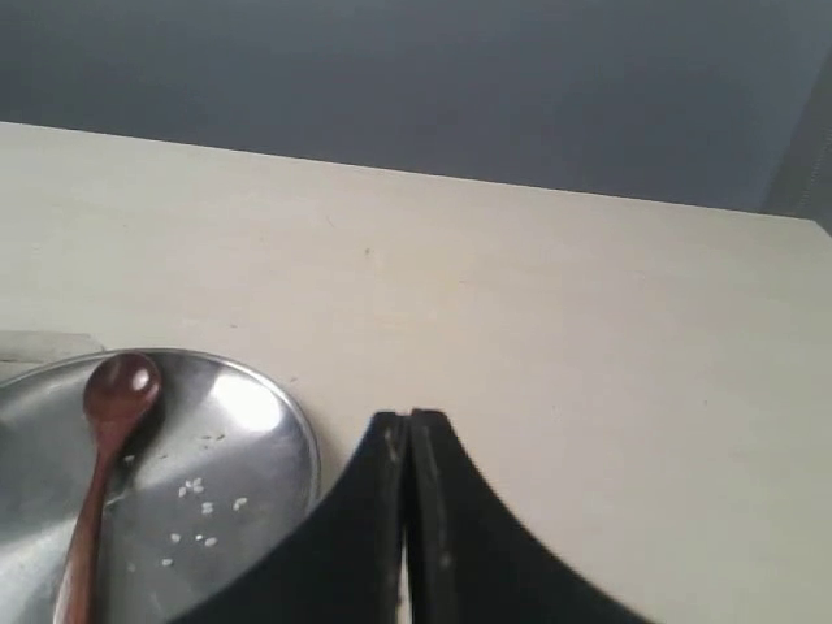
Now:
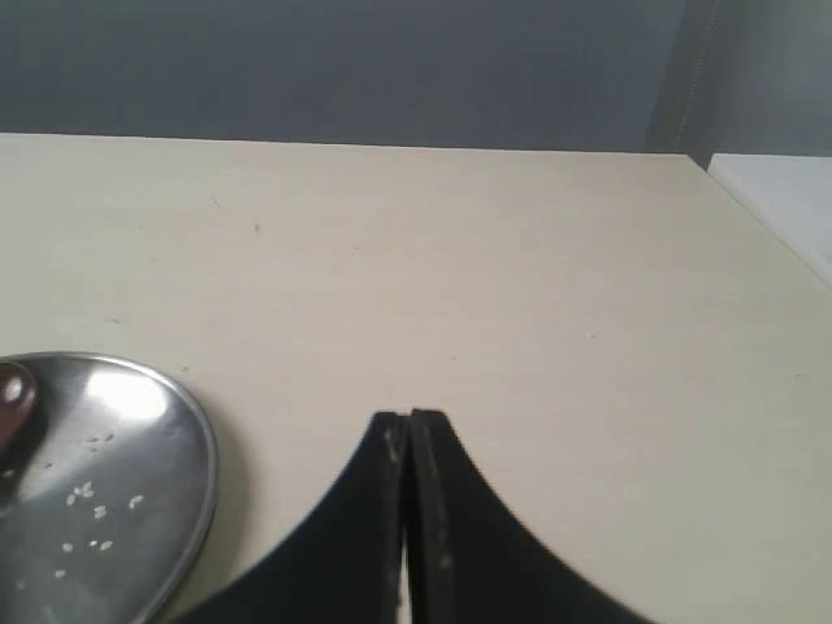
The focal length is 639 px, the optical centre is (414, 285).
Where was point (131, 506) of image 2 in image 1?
[236, 507]
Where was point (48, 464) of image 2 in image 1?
[164, 455]
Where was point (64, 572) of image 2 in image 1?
[171, 561]
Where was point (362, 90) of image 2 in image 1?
[474, 126]
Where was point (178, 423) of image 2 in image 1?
[285, 432]
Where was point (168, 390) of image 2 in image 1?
[278, 399]
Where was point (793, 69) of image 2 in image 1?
out of view
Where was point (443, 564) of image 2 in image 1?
on the gripper
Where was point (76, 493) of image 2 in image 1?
[187, 486]
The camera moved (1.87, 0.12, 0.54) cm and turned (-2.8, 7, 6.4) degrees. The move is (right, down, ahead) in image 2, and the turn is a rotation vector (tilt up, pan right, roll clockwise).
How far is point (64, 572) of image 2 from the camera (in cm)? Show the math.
Same point in image 1: (171, 561)
Lens distortion: small
Corrected for the turn = (171, 561) rotated by (2.8, -7, -6.4) degrees = (116, 568)
Disparity in x = 116 - 64 = 52 px
Pixels from centre = 116 - 414 = -298 px
Depth = (focal length × move right - pixels from centre × move ahead) / disparity = (639 × 1.87 - (-298) × 0.54) / 52 = (1194.93 - (-160.92)) / 52 = 1355.85 / 52 = 26.1 cm
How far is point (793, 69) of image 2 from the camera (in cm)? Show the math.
Same point in image 1: out of view, so can't triangulate
Depth by eye ≈ 88.9 cm
